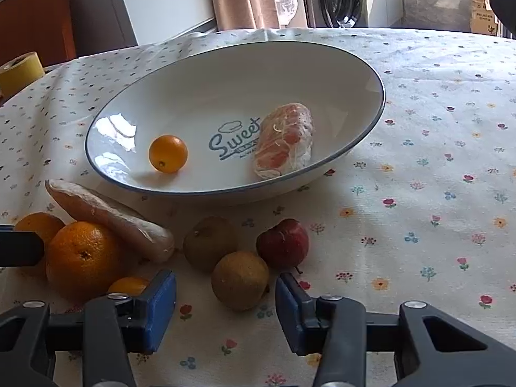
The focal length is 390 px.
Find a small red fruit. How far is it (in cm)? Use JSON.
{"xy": [284, 245], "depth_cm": 17.6}
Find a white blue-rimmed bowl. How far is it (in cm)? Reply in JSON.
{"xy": [212, 99], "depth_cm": 32.6}
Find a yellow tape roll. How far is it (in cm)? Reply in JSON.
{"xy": [18, 73], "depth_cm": 51.2}
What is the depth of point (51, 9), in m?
0.996
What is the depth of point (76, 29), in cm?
112.6
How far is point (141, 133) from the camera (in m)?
0.297
